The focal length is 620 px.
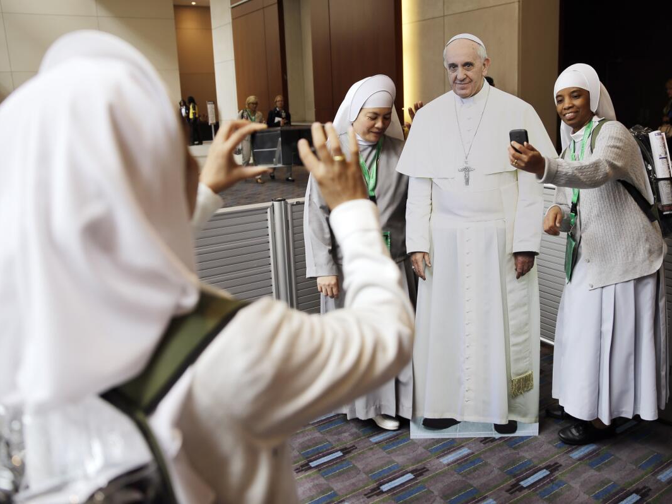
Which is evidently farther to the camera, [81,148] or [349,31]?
[349,31]

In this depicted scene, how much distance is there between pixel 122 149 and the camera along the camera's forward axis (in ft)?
2.30

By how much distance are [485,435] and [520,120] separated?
1641 mm

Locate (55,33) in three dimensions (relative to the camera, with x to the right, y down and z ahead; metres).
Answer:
(-7.13, -5.56, 15.52)

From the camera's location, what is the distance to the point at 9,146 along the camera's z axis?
0.70 m

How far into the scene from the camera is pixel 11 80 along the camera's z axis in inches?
597

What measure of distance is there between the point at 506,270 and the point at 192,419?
2564 millimetres

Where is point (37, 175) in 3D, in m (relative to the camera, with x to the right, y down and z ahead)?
(-0.33, -0.08, 0.67)

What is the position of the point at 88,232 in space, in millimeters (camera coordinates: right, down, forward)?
(-269, -21, 666)

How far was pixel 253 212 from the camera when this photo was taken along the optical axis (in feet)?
11.9

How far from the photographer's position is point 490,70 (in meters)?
8.94

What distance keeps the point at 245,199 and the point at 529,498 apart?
7753mm

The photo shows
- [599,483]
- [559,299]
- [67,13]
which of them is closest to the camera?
[599,483]

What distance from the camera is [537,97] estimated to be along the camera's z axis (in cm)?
875

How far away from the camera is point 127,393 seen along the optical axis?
75cm

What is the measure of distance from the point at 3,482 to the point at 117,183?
0.40 m

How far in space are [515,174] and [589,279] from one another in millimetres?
614

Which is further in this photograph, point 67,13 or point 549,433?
point 67,13

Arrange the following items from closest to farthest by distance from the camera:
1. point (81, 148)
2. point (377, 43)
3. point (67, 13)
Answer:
point (81, 148)
point (377, 43)
point (67, 13)

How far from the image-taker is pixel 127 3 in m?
16.4

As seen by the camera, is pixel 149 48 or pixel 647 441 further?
pixel 149 48

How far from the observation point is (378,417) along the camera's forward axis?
343 cm

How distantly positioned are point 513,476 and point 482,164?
1.49 meters
